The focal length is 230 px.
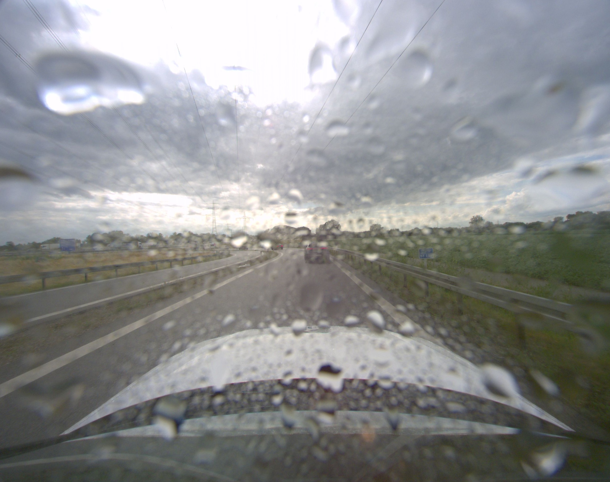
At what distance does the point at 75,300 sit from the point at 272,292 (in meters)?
6.11

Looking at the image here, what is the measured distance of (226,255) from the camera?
134 feet

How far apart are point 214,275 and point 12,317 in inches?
254

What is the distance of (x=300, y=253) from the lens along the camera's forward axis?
15510 mm

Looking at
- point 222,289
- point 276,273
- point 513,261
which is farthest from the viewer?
point 513,261

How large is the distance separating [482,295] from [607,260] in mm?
31569

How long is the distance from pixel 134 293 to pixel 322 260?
10.3 m

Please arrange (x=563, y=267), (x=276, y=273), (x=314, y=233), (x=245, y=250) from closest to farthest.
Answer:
1. (x=276, y=273)
2. (x=314, y=233)
3. (x=563, y=267)
4. (x=245, y=250)

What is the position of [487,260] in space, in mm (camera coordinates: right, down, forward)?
(18505, 2113, 23741)

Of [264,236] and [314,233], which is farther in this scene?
[264,236]

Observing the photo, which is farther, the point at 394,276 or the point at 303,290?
the point at 394,276

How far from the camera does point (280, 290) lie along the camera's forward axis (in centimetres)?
707

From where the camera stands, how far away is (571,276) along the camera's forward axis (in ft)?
47.5

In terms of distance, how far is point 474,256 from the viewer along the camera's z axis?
1056 inches

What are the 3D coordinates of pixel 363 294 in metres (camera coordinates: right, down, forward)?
(1.59, 1.57, 6.66)

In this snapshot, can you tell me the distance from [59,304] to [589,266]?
29242mm

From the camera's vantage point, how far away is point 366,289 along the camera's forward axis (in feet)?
23.0

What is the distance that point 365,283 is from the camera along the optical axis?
25.6 feet

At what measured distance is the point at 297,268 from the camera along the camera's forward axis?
12549mm

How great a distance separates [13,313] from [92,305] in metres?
1.86

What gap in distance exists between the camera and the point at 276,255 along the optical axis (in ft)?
102

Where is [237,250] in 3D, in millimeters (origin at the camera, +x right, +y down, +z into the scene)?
(-22994, 3411, 72729)

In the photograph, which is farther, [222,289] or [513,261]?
[513,261]
